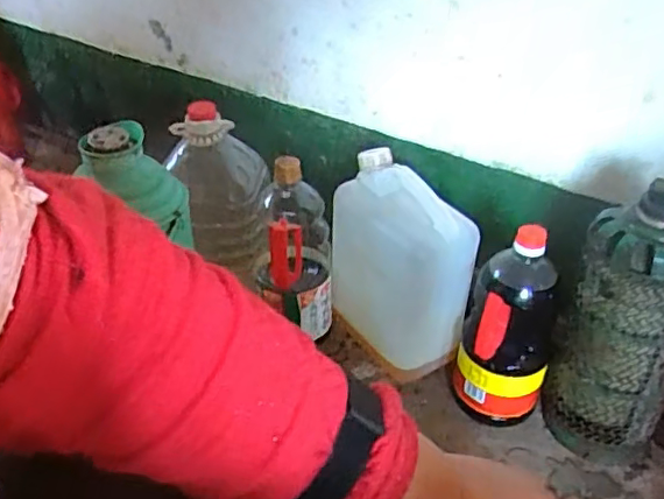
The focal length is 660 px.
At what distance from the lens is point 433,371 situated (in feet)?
3.115

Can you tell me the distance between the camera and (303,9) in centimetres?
101.7

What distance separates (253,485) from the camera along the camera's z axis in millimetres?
296

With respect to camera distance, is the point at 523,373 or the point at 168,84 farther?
the point at 168,84

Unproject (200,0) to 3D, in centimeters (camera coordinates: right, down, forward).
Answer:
(-22.3, -42.4, 113.3)

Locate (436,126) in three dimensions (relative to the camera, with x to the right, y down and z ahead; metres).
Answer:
(0.162, -0.191, 1.033)

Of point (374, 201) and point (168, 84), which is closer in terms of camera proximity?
point (374, 201)

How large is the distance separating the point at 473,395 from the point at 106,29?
97.3 cm

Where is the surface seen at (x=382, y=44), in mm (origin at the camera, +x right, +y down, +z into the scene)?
(76, -308, 1002)

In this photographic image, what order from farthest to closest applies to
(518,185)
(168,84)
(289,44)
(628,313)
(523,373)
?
1. (168,84)
2. (289,44)
3. (518,185)
4. (523,373)
5. (628,313)

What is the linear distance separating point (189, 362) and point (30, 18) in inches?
54.57

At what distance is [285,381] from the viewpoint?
300 millimetres

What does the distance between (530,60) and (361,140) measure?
1.002 feet

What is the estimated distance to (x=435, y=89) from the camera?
1001mm

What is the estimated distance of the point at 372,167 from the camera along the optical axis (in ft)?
2.961

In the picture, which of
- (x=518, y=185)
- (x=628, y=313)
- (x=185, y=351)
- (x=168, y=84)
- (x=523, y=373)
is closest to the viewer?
(x=185, y=351)

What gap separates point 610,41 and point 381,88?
1.117ft

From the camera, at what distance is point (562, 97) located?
3.024 feet

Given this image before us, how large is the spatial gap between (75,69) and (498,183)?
0.905 m

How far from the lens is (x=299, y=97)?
1.132 metres

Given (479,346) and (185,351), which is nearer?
(185,351)

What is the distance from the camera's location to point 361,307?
950 mm

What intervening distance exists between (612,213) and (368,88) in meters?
0.463
